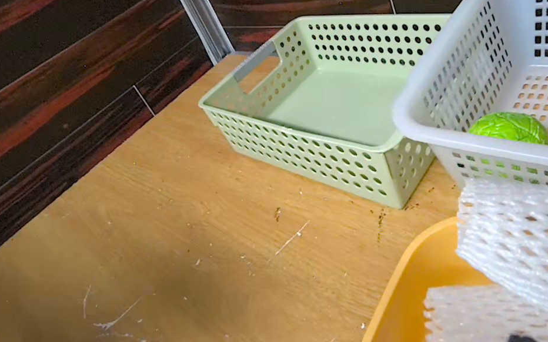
Relative to the camera, is the spot at (x=163, y=87) nearer than the spot at (x=513, y=66)? Write 1 for yes and 0 for no.
=> 0
Compute the depth of the spot at (x=234, y=32) in camera coordinates. No need to be exact.
=> 837 mm
Need to know if the spot at (x=305, y=116) is further from the camera than the spot at (x=107, y=120). Write 1 for yes and 0 for no.
=> 0
depth from camera for the spot at (x=324, y=173)
No need to be exact.
=> 410 mm
what is distance of the spot at (x=423, y=302) to the camera
No need to be exact.
=> 255 mm
